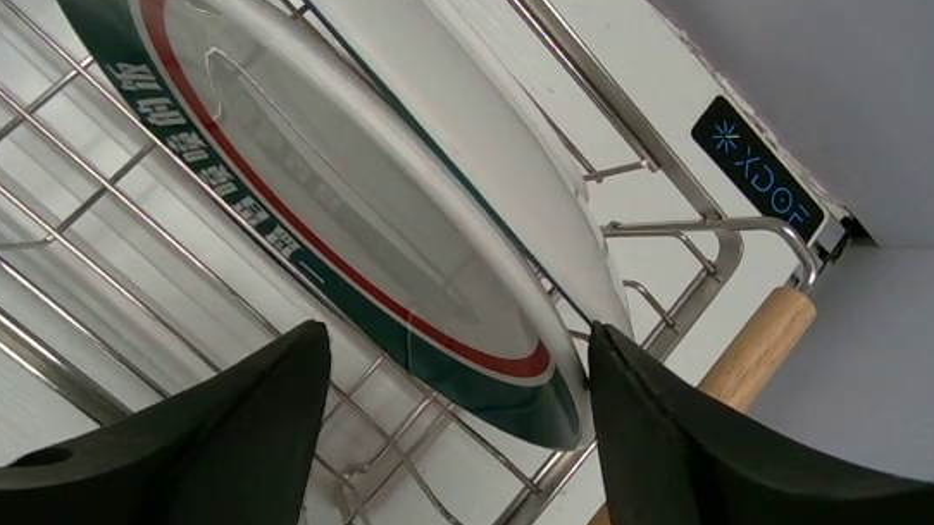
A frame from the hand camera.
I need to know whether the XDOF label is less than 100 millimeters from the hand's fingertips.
No
